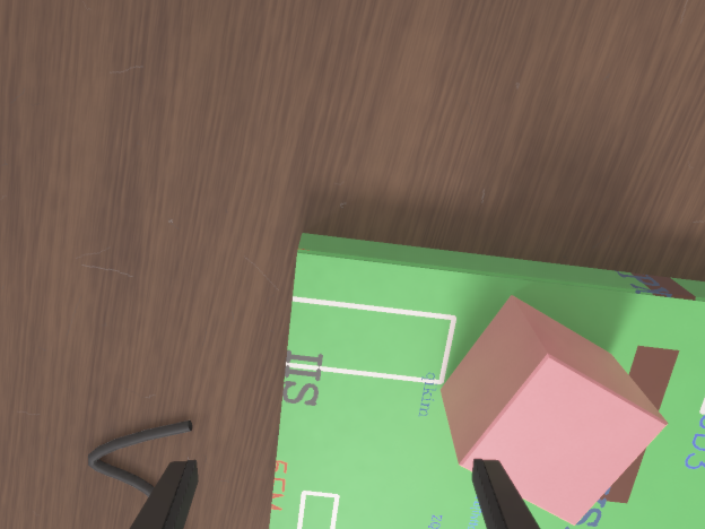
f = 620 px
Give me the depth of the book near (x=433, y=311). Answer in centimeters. I'd say 20.7 cm.
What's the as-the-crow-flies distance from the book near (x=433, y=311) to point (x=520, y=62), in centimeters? Somewhere around 8.5 cm.
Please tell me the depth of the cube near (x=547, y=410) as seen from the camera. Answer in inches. That's 6.7 in.
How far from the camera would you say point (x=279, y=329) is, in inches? Roughly 9.1 in.
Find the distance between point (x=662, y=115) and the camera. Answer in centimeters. It's roughly 20.4 cm from the lens.
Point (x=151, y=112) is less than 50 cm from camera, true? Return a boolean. true
